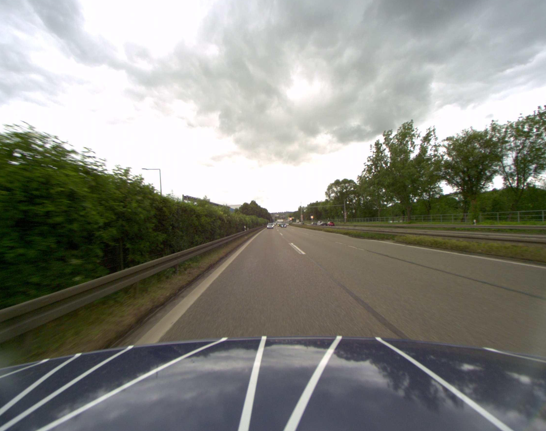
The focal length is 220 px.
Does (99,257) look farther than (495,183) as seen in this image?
No

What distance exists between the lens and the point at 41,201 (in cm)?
302

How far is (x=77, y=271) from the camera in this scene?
350cm

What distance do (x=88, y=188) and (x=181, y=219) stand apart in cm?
470

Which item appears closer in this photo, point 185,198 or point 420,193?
point 420,193

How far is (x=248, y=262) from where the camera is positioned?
30.9 feet

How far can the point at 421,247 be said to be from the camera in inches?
515

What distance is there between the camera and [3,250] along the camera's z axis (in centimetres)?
260

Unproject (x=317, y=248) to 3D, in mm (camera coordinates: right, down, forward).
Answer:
(2821, 2111, 14231)

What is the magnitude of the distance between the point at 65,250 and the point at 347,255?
33.7 feet

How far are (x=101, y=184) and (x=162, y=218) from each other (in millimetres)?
2853

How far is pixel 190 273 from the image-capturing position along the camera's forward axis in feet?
21.9

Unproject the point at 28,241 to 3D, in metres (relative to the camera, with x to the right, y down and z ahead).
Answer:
(-3.34, 0.35, 2.88)

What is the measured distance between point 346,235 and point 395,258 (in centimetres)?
1598

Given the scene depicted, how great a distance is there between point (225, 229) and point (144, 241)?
11.0 meters

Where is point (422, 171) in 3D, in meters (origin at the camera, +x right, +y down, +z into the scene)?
(22.37, -6.57, 34.67)

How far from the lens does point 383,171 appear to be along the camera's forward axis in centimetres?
3601

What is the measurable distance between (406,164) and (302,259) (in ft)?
136

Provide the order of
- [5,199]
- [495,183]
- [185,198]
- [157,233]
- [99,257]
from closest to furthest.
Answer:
[5,199] → [99,257] → [157,233] → [495,183] → [185,198]

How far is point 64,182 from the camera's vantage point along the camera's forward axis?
328 cm

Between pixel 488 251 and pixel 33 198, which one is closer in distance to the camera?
pixel 33 198

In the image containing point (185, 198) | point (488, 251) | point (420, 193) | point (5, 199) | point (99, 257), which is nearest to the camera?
point (5, 199)

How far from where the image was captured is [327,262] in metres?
9.21
